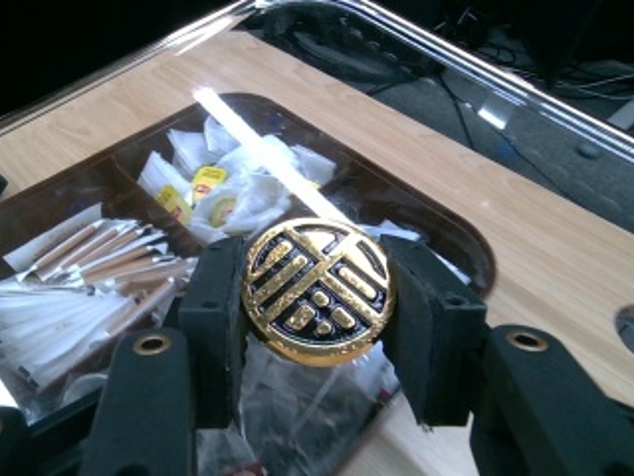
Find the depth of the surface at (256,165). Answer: 30.7 cm
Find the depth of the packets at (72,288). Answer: 24.4 cm
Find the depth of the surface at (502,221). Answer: 37.1 cm
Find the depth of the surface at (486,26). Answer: 187.2 cm
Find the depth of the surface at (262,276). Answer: 9.2 cm
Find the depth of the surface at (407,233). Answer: 29.4 cm
